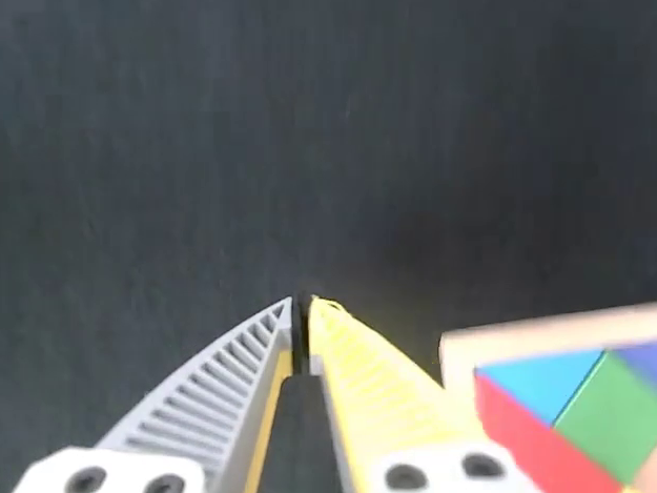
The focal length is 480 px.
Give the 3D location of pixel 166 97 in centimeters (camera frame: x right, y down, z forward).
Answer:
(-5.8, -5.4, 17.1)

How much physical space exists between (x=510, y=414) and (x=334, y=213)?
0.312 feet

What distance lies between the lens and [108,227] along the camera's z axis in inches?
6.77

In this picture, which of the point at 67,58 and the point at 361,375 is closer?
the point at 361,375

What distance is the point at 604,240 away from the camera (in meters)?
0.175

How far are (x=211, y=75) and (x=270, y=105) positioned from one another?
0.078 feet

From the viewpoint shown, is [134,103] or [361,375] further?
[134,103]

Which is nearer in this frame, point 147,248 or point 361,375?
point 361,375

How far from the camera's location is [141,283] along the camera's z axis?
0.173m

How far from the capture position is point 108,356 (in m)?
0.173

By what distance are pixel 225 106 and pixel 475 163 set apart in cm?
9.3

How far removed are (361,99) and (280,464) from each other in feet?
0.443

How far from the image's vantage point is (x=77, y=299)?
17.2 centimetres

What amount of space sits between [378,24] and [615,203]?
10.7cm

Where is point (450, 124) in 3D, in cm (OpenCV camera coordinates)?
(4.4, -4.4, 17.3)

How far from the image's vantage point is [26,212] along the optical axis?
17.1 centimetres

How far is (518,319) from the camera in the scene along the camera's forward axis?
0.175 metres

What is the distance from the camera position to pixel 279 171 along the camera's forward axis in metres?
0.173

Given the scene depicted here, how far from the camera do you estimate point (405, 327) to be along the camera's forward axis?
175 millimetres

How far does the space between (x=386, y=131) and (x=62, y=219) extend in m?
0.121

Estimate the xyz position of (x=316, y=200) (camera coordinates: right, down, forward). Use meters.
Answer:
(-0.004, -0.017, 0.173)
